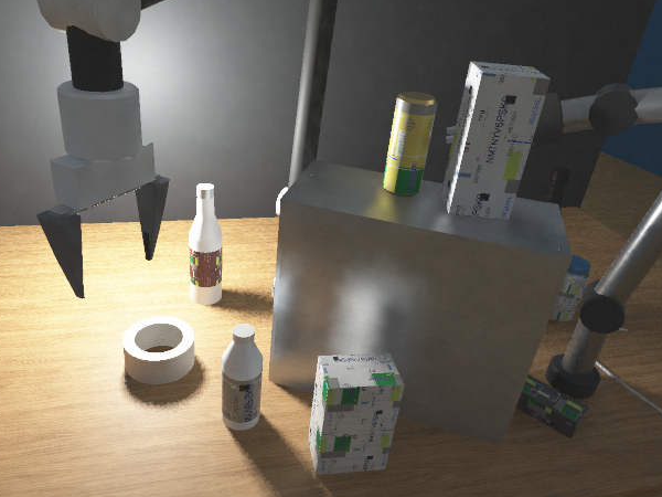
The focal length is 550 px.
> How far apart, point to point, are the box at (353, 412) and the can at (409, 143), in centimeters?
approximately 35.5 centimetres
> Tell me the distance between the camera and point (444, 240). Give it in centimeters.
approximately 69.4 centimetres
> Of point (469, 82) and point (562, 439), is the latter farther from the camera?
yes
> does the box at (353, 412) sit further than 30 centimetres away from the lens
yes
> what is distance of the can at (409, 143) to the camera
Give it in centimeters.
approximately 73.5 centimetres
> Find the distance between point (382, 437) and the camera. Give it in centimeters.
approximately 72.1 centimetres
> From where this photo was taken, how far away is point (262, 292), in centimeters?
approximately 109.6 centimetres
> Which one is more distant from the lens: point (4, 161) or point (74, 355)?
point (4, 161)
